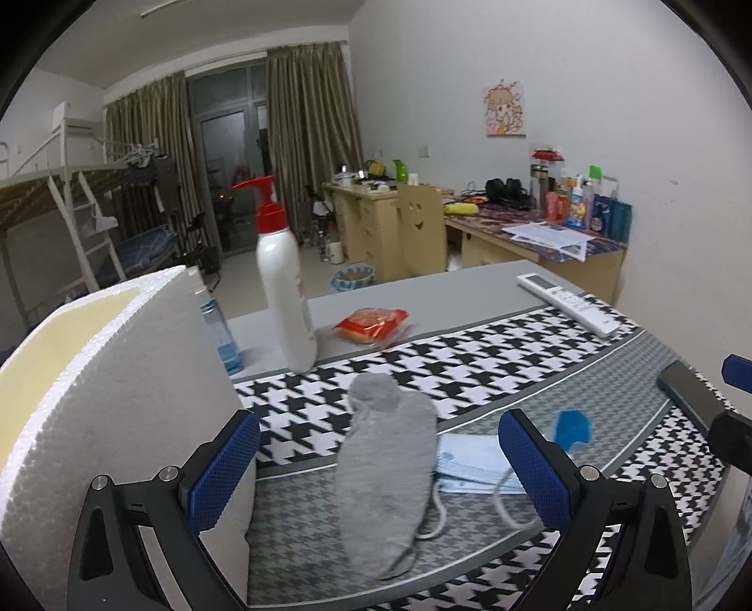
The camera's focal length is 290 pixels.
Locate a white pump bottle and estimate the distance from the camera (inches). Write can't see it for anything that's not in the picture.
x=282, y=282, 10 inches
Give the pixel coordinates of a spray bottle. Write can't see it for anything that's not in the picture.
x=221, y=334
Any houndstooth tablecloth in view? (yes/no)
Yes.
Where in the image do you see the grey sock, and how far from the camera (in inches)? Write can't see it for anything that's not in the picture.
x=386, y=470, 7 inches
